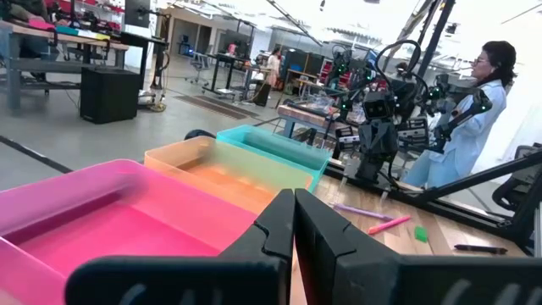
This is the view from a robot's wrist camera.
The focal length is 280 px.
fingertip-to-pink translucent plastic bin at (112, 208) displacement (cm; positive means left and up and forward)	+23.8, -14.8, +23.8
